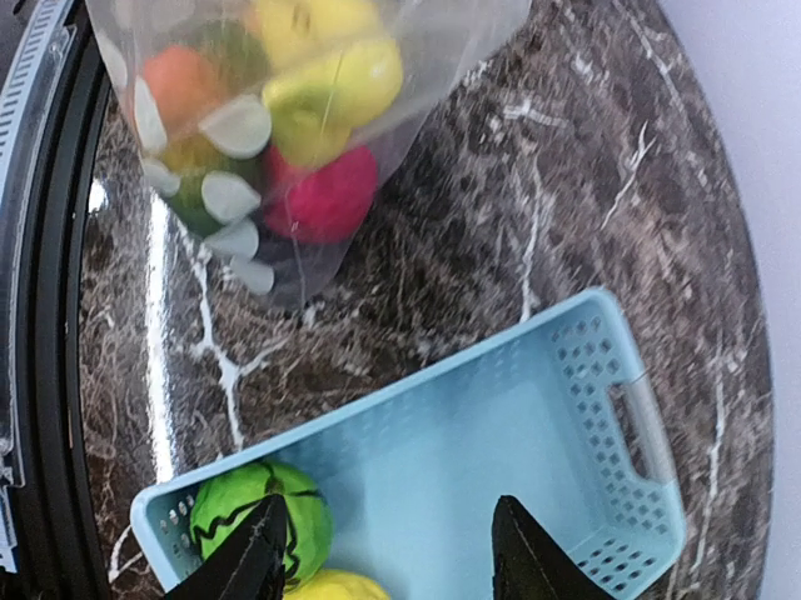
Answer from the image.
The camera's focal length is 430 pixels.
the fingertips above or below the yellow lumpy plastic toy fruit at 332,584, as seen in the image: above
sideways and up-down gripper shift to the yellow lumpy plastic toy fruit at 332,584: left 3.4 cm, then down 15.8 cm
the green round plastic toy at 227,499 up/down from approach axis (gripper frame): down 8.0 cm
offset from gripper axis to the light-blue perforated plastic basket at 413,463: right 1.6 cm, then down 13.1 cm
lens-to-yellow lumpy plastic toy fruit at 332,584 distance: 21.5 cm
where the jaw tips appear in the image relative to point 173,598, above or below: above
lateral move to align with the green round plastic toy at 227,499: left 8.0 cm
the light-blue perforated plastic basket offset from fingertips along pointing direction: 14.0 cm
